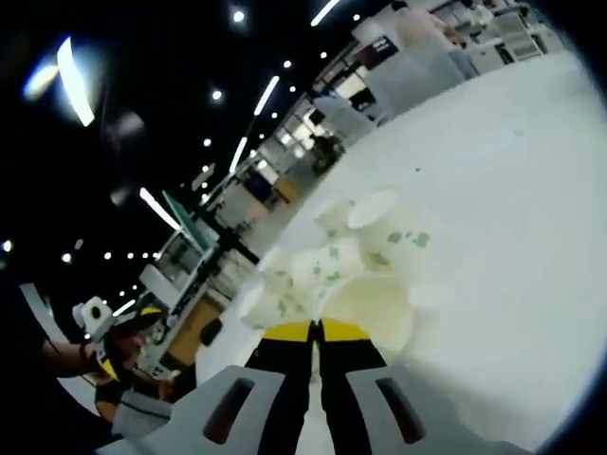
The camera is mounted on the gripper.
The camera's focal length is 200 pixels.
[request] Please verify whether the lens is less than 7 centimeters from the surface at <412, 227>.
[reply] no
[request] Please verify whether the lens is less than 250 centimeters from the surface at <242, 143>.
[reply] no
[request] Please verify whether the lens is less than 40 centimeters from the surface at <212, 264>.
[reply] no
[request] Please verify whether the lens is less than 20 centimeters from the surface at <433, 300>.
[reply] yes
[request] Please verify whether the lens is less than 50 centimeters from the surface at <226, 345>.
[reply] yes
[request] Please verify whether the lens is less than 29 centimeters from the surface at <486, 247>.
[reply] yes
